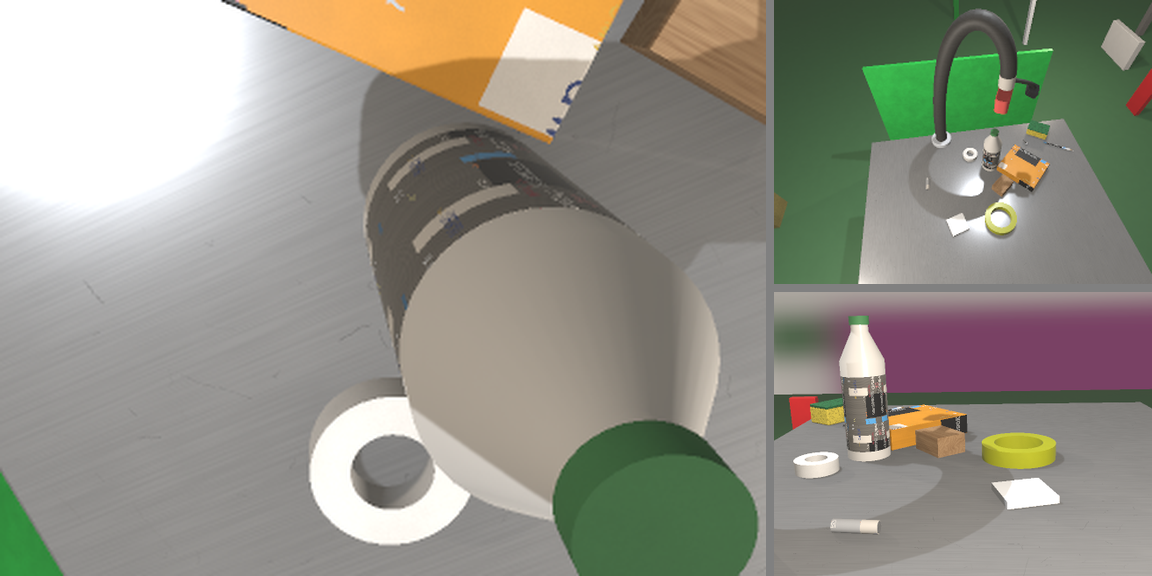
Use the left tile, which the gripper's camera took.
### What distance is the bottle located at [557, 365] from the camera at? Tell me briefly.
Estimated at 19.9cm.

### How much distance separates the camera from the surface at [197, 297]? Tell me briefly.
It's 38.0cm away.

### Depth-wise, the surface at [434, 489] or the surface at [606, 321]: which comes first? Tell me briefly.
The surface at [606, 321], I think.

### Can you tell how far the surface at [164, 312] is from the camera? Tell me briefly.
Close to 38.1cm.

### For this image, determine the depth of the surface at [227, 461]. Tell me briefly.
Roughly 40.1cm from the viewpoint.

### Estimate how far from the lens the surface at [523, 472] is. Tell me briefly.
20.0cm from the camera.

